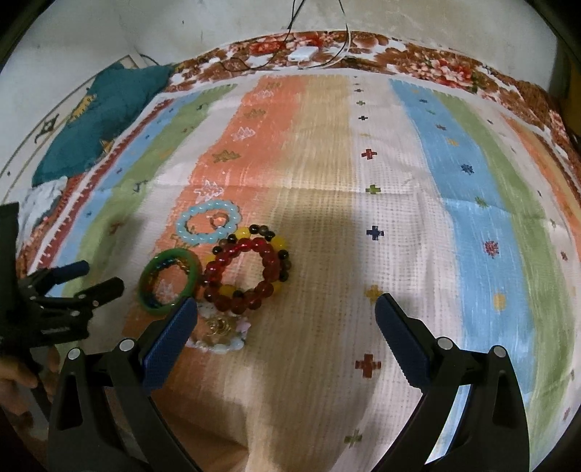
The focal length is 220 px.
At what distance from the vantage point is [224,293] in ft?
0.601

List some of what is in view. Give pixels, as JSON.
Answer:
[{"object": "green bangle", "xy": [171, 280]}, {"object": "pale bracelet", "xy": [222, 330]}]

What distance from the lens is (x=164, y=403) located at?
130mm

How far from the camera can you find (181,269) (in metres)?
0.203

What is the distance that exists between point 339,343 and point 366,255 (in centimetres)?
7.9

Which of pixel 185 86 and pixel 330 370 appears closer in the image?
pixel 330 370

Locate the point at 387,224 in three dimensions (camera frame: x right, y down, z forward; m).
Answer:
(0.094, -0.013, 0.199)

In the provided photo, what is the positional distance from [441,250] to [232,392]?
216mm

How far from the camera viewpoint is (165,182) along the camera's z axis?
11.26 inches

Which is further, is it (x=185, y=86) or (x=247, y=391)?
(x=185, y=86)

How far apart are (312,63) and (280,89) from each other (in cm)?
22.4

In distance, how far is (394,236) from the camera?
19.1 centimetres

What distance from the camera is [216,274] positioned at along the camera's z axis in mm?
194

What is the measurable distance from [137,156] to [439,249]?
52.1 cm

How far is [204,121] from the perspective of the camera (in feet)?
1.235

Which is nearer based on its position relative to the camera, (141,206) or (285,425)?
(285,425)

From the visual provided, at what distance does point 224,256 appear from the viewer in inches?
7.92

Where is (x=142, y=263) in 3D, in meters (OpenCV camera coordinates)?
(-0.168, 0.029, 0.213)
